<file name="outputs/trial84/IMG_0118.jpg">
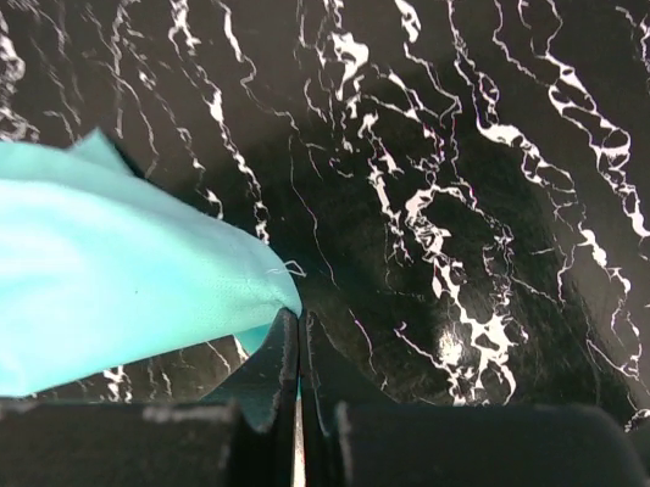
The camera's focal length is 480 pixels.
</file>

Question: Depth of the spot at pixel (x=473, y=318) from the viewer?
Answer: 0.364 m

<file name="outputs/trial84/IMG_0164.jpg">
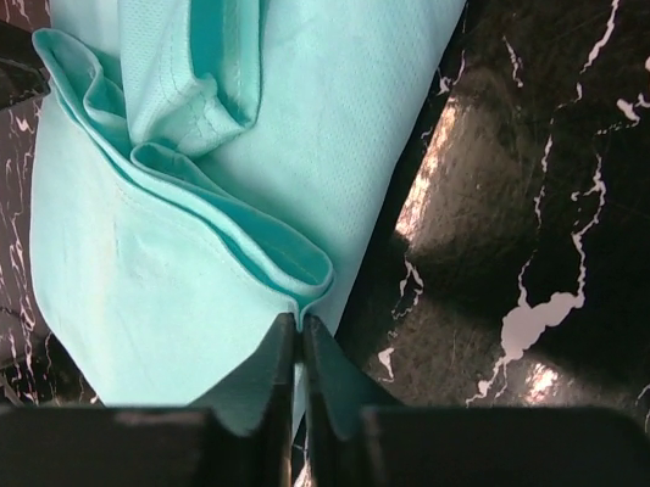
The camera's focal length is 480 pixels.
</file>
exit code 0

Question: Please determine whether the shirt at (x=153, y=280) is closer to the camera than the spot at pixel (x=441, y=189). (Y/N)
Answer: N

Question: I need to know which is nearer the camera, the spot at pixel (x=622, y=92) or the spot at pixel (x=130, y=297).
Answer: The spot at pixel (x=622, y=92)

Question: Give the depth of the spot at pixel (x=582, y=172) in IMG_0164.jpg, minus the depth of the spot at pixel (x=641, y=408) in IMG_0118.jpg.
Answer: -0.215 m

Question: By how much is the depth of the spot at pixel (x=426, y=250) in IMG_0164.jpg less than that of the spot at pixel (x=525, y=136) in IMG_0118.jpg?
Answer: 0.217 m

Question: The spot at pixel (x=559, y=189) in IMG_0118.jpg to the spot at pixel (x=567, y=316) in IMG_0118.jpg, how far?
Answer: 0.093 m

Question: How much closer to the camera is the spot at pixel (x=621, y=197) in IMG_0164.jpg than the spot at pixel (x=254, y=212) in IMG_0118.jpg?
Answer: 0.290 m

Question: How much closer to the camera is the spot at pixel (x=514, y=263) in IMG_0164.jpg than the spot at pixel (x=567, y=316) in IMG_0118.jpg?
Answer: 0.215 m

